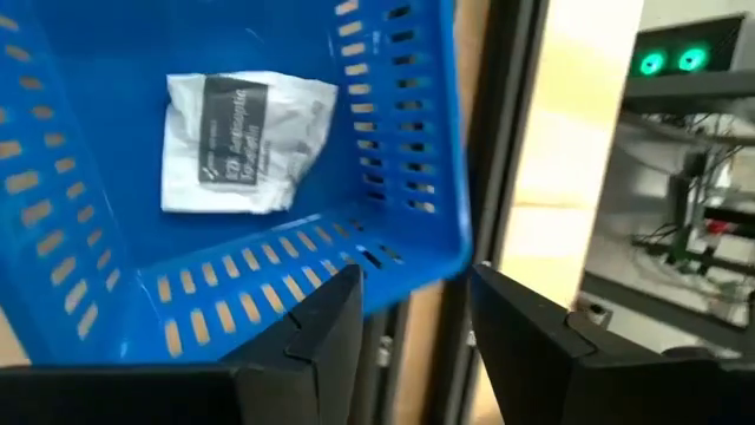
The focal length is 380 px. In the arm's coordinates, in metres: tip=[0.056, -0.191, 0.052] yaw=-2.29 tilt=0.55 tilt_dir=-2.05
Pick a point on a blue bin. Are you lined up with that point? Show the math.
Blue bin: pixel (236, 260)
Where the gripper would land: (352, 237)
Gap right in the picture ~ -0.041 m
Gap up in the picture ~ -0.005 m
Picture right, in the arm's axes = (cos(yaw), sin(yaw)) = (cos(-2.29), sin(-2.29)) = (-0.659, -0.752)
Picture up, in the arm's axes = (-sin(yaw), cos(yaw)) = (0.752, -0.659)
Move = gap right * picture right + gap up * picture up = -0.041 * (-0.659, -0.752) + (-0.005) * (0.752, -0.659) = (0.023, 0.034) m
New position = tip + move = (0.056, -0.191) + (0.023, 0.034) = (0.079, -0.157) m
Distance to move = sqrt(0.023**2 + 0.034**2) = 0.041 m
Lined up (within 0.02 m)? 0.041 >= 0.02, so no
